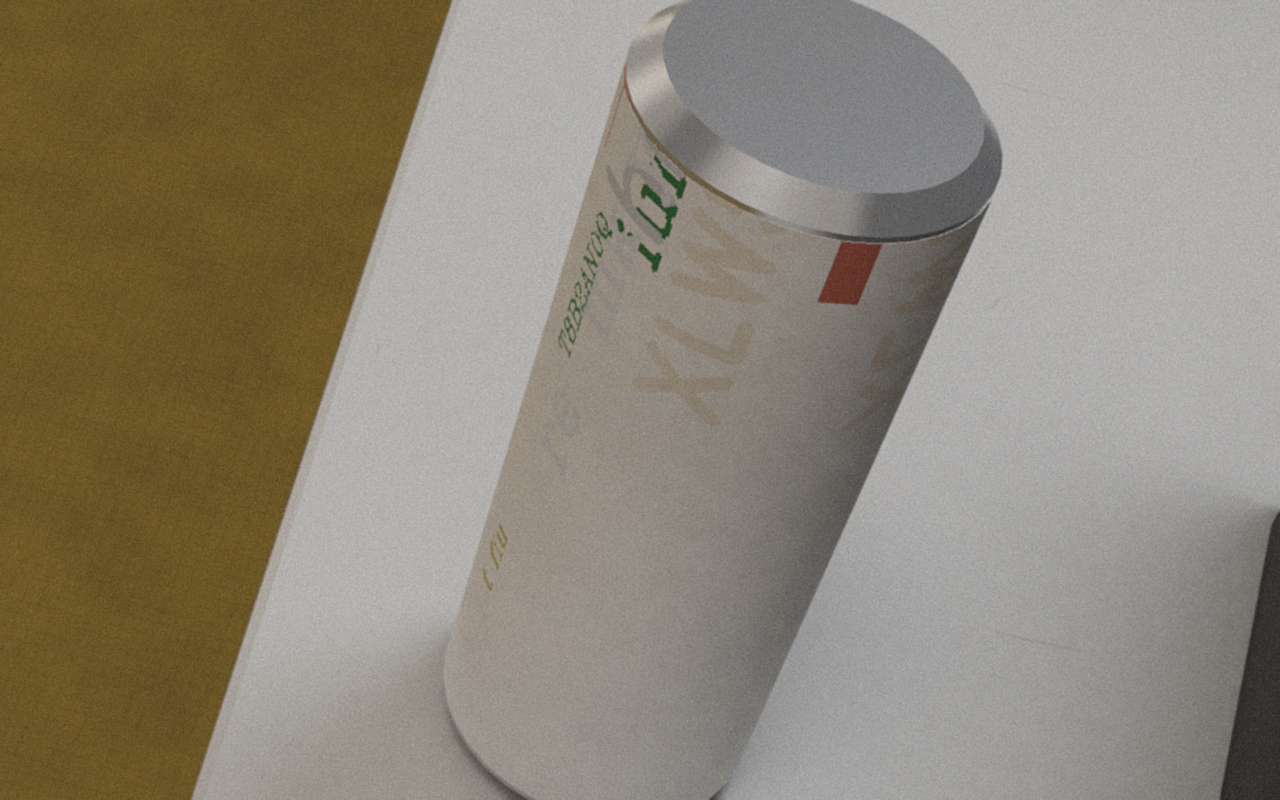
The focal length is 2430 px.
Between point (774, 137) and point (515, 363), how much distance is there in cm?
16.6

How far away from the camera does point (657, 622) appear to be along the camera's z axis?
358 mm

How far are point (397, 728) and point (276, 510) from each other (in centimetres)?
119.4

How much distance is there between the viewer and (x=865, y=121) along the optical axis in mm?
321

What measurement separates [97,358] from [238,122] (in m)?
0.293

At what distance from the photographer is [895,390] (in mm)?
340

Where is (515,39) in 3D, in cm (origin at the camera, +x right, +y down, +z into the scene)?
(-2.8, -8.2, 55.0)

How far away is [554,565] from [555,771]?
42mm

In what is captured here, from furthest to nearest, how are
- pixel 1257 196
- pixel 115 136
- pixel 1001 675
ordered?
pixel 115 136
pixel 1257 196
pixel 1001 675

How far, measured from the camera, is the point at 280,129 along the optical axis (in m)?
1.863

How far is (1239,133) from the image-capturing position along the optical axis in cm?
59.9

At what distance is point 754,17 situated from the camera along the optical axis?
332 mm

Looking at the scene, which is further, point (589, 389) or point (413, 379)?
point (413, 379)

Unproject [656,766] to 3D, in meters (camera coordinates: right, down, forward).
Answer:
(0.003, 0.058, 0.383)

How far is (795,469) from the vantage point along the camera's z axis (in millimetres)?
339

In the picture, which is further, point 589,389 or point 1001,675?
point 1001,675

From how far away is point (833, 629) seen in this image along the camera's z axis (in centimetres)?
44.1
